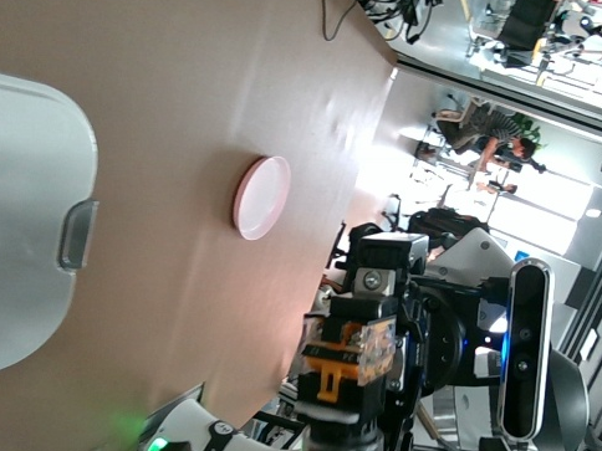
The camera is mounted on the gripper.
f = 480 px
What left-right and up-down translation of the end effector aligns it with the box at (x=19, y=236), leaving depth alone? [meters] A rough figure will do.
0.27 left / 0.07 up
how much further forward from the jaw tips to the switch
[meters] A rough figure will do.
0.04
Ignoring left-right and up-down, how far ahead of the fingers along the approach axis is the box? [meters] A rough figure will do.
0.22
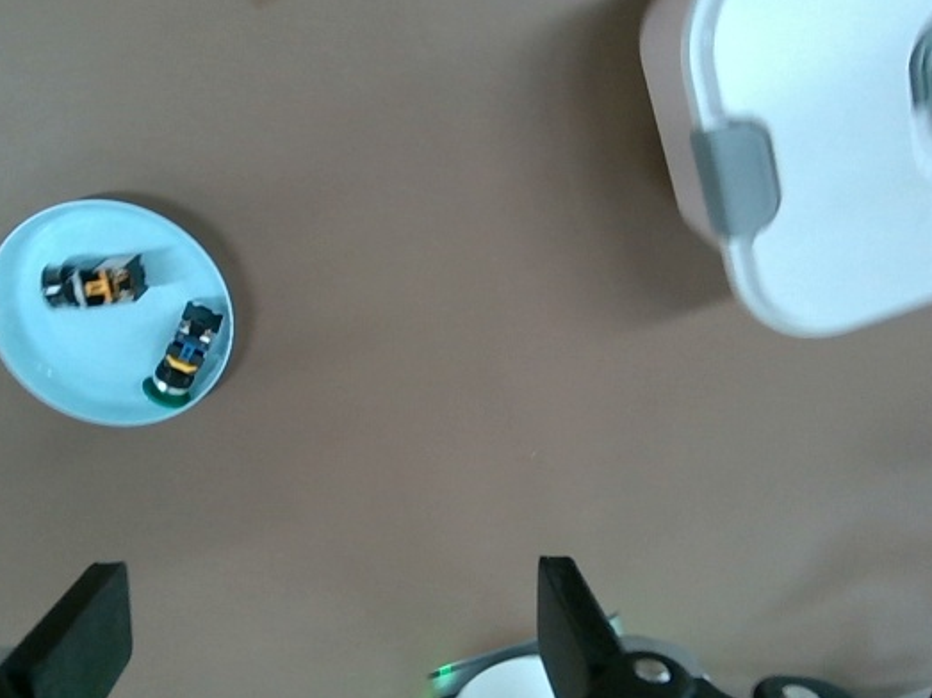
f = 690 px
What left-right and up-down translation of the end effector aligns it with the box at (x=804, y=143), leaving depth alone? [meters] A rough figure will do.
0.23 right / 0.13 up
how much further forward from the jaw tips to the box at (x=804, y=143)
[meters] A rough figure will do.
0.21
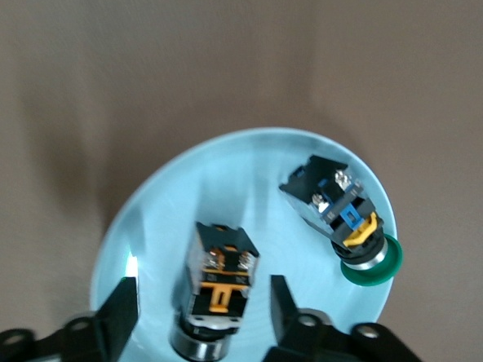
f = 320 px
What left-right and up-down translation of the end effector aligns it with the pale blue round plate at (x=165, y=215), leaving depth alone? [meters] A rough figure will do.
0.02 left / 0.04 up
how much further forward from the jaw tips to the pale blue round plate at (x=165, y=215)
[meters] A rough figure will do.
0.01
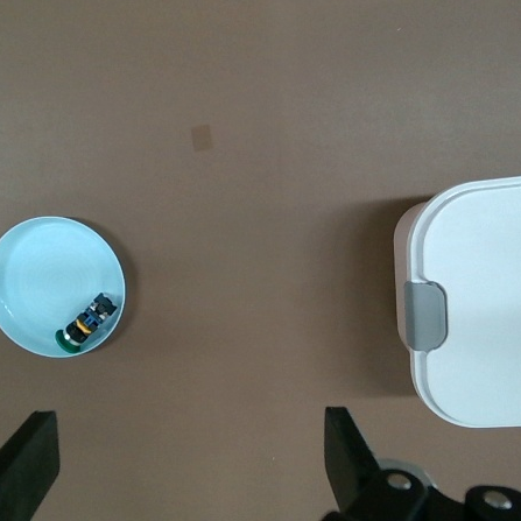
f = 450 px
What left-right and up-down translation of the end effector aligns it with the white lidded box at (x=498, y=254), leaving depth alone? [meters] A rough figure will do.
0.26 right / 0.03 up
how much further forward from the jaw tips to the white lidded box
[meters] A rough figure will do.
0.25
